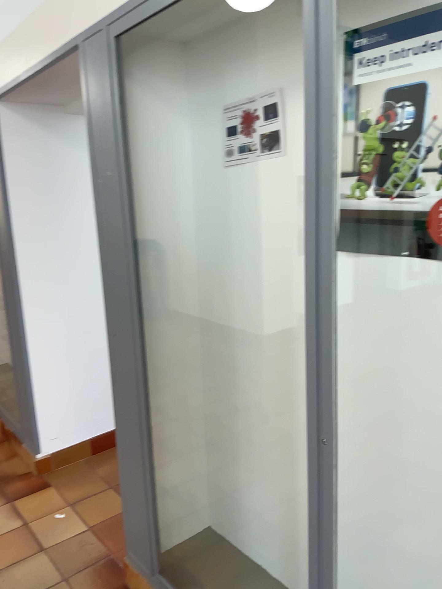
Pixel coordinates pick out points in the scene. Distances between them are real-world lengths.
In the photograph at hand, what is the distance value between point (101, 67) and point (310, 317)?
108cm

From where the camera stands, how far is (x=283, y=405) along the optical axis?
5.64 ft

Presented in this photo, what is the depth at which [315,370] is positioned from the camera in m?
1.06

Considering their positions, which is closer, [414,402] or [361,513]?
[414,402]

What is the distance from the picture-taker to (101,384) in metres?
3.20

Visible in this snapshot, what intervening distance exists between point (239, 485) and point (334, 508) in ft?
1.82

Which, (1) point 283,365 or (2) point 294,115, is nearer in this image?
(2) point 294,115

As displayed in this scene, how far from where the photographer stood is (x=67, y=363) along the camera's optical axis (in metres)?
3.06

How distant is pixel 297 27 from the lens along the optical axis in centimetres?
140

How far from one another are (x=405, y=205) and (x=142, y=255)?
1013 mm

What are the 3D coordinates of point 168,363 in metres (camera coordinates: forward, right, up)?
(2.04, -0.22, -0.31)

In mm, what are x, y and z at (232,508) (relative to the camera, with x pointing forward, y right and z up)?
(2080, 53, -937)

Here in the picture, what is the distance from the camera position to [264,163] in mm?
1613

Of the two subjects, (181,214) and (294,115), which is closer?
(294,115)

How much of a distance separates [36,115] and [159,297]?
4.82ft

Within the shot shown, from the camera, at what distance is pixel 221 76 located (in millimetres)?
1714

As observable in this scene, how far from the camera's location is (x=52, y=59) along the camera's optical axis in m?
1.95

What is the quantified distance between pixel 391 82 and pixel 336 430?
866 millimetres

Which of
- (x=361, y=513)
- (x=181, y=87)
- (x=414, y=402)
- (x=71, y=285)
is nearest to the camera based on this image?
(x=414, y=402)

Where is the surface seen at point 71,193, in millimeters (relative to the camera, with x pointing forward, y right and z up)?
(2957, -898, 573)

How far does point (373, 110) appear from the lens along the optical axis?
1284mm

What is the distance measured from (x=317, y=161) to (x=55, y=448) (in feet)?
8.93

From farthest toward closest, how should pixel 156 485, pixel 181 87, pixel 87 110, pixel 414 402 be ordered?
pixel 156 485
pixel 181 87
pixel 87 110
pixel 414 402
